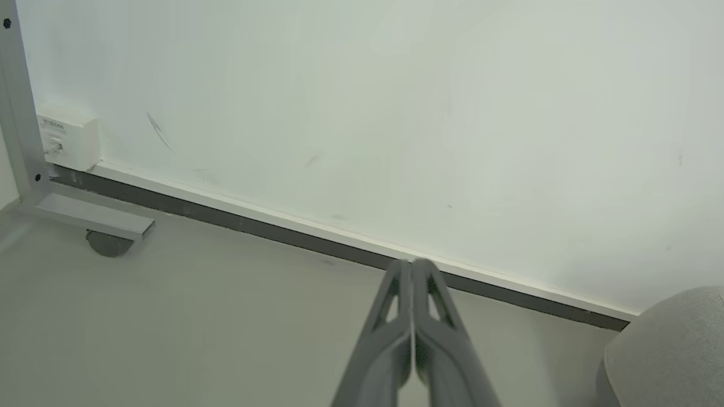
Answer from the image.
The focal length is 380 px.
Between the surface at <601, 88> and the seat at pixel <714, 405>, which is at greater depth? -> surface at <601, 88>
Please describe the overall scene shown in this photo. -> The photo shows a plain interior corner where a pale, scuffed wall meets a smooth grey floor, with a dark strip along the base of the wall. A metal frame with a foot and a small white box are at the left, and a rounded, light grey object is at the lower right. The gripper extends into view from the bottom edge.
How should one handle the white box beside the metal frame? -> It should be left in place and not pulled, as it appears to be a fixture mounted on the wall.
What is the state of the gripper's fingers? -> Closed, with the tips together.
